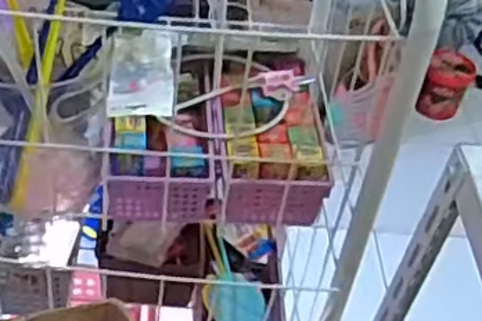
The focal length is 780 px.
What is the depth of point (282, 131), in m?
0.841
